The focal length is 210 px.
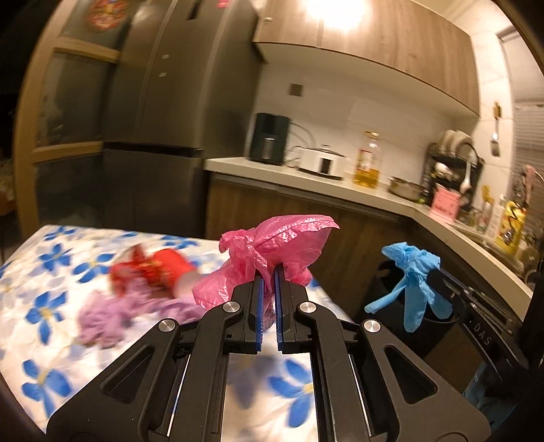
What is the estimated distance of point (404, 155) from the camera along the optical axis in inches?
47.98

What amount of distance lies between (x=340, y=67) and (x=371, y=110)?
0.374 m

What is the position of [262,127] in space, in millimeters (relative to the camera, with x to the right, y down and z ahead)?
(-39, -517, 1128)

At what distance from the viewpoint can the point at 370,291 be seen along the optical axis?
14.02 inches

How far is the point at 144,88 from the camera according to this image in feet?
2.405

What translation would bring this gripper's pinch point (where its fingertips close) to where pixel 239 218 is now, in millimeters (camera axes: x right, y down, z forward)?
(-140, -24, 844)

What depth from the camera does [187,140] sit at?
77.7 cm

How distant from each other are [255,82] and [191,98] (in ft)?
2.254

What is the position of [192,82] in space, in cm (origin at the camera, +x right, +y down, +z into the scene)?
(-32.4, -56.3, 69.5)

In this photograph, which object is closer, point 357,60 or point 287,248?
point 287,248

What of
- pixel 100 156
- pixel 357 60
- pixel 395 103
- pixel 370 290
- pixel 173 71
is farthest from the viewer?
pixel 395 103

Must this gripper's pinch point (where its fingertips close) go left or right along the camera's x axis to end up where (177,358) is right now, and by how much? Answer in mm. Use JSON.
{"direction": "left", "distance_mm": 33}

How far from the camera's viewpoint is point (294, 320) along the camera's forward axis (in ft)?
0.240

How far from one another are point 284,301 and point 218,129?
100.1cm

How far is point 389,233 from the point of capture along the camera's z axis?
2.798 feet

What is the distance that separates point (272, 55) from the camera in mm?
1049

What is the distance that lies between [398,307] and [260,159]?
1.033 meters

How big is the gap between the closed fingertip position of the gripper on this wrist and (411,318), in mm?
185

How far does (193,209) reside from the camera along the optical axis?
0.895m

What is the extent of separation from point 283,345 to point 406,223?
98.9 cm

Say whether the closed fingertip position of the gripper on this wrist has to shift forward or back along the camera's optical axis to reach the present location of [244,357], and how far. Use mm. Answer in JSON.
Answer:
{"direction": "forward", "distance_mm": 89}

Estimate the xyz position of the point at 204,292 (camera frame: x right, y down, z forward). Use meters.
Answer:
(-0.043, 0.050, 0.126)

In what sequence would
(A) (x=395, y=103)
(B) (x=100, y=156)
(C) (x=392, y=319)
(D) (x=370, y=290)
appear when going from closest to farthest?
(C) (x=392, y=319)
(D) (x=370, y=290)
(B) (x=100, y=156)
(A) (x=395, y=103)

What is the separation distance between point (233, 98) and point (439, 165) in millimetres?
1336

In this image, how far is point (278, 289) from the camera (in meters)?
0.091

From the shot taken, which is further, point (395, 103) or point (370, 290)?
point (395, 103)
